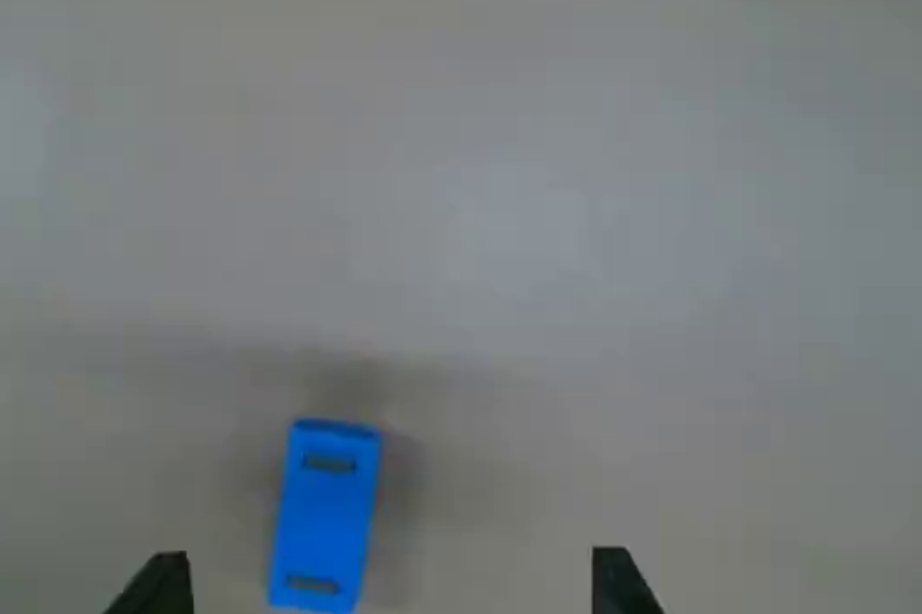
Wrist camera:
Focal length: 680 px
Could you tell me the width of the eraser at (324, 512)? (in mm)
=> 54 mm.
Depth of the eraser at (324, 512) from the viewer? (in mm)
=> 395 mm.
